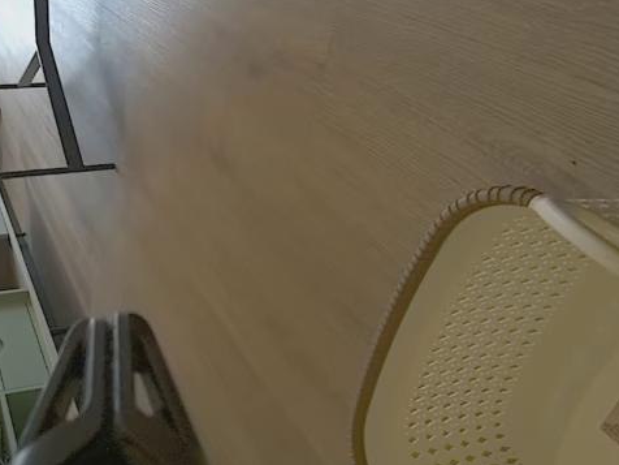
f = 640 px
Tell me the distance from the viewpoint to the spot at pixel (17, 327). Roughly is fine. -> 1.82 metres from the camera.
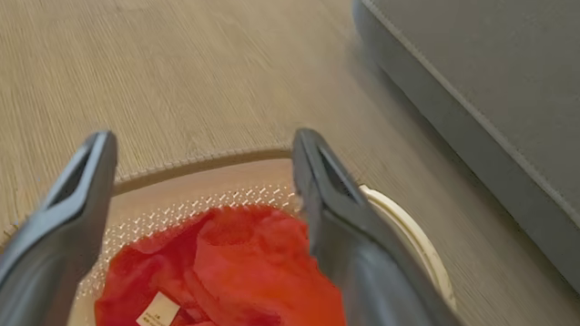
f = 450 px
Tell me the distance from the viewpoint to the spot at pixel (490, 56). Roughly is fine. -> 0.48 metres from the camera.
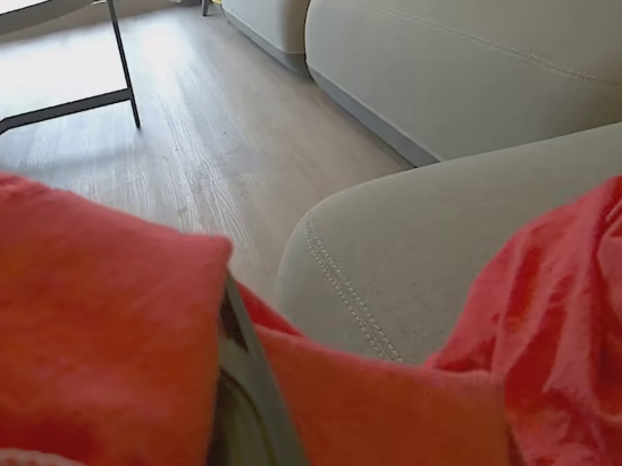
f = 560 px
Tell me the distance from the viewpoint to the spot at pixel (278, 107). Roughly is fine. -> 1.64 metres from the camera.
